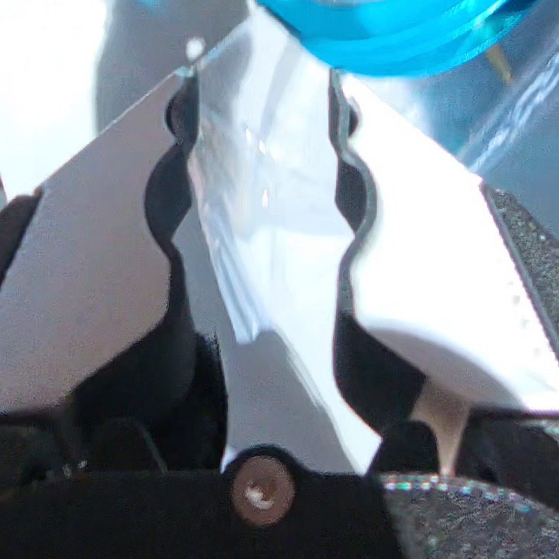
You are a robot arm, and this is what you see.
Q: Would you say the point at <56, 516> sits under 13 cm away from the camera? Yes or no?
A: yes
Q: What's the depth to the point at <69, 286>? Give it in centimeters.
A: 7.9 cm
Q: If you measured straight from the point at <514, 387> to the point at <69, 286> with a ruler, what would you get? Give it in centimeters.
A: 5.7 cm
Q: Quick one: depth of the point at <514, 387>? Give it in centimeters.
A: 7.1 cm
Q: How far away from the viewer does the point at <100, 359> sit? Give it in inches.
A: 2.8 in
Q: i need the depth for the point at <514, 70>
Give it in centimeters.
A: 22.1 cm
